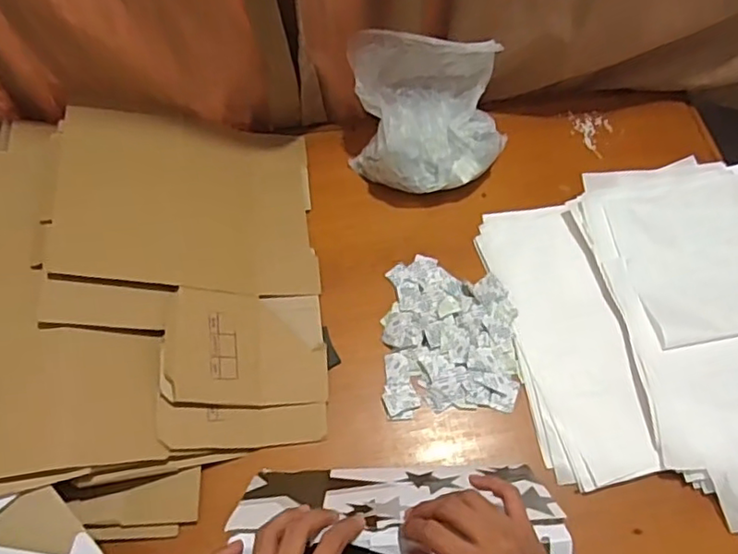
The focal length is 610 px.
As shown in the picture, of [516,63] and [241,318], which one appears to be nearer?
[241,318]

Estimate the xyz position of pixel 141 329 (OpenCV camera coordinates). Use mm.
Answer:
(-252, 58, 686)

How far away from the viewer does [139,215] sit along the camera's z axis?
0.75 metres

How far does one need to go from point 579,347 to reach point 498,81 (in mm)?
382

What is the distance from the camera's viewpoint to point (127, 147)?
78.6 centimetres

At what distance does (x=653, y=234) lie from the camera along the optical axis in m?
0.79

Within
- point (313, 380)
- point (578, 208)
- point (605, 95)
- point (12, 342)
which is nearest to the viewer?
point (12, 342)

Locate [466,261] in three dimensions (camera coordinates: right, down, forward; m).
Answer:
(0.131, -0.020, 0.813)

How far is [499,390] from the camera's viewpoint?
721 millimetres

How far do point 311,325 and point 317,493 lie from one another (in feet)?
0.79

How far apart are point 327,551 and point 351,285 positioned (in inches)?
15.75

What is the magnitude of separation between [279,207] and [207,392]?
27.9 cm

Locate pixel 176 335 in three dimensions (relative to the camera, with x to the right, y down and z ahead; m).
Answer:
(-0.217, 0.067, 0.697)

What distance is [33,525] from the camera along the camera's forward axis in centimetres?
58.7

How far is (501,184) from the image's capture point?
87.1cm

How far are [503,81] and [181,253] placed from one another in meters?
0.49

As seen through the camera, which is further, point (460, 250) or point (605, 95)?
point (605, 95)

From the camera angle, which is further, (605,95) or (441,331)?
(605,95)

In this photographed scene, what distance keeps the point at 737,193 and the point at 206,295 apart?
0.71 metres

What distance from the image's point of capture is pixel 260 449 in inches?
27.26

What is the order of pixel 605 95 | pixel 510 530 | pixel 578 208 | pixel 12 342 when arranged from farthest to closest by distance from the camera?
pixel 605 95, pixel 578 208, pixel 12 342, pixel 510 530

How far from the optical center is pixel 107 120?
0.80 m

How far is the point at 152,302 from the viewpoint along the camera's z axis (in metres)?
0.70
